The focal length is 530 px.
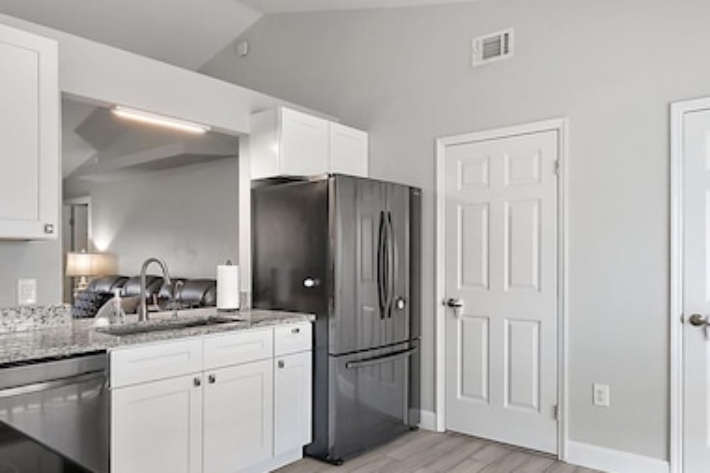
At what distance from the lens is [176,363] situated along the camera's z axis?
2575mm

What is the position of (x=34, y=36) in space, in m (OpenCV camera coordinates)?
(-1.42, -0.89, 2.48)

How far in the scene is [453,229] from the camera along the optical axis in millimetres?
3798

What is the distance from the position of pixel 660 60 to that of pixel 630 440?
7.19 feet

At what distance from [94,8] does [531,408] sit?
4255mm

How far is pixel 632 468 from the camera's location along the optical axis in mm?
2950

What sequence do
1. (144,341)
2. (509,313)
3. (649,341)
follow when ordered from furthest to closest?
(509,313)
(649,341)
(144,341)

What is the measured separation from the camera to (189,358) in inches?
104

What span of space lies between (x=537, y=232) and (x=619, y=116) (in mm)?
838

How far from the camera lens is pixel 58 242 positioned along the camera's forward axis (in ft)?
9.20

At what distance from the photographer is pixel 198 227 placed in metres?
5.33

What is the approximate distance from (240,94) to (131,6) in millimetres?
1230

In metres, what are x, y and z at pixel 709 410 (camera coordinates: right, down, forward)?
(1.92, 0.94, 2.74)

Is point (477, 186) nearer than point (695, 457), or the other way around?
point (695, 457)

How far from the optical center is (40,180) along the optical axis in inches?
97.5

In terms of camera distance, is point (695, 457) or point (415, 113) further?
point (415, 113)

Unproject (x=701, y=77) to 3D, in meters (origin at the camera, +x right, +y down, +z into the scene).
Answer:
(1.89, -0.86, 2.83)

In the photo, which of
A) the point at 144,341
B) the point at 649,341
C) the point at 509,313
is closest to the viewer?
the point at 144,341

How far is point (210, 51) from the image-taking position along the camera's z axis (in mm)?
5138

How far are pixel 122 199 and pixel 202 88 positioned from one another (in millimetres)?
3411

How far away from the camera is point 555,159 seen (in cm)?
332

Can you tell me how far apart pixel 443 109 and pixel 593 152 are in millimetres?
1132

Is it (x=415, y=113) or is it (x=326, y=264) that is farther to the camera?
(x=415, y=113)
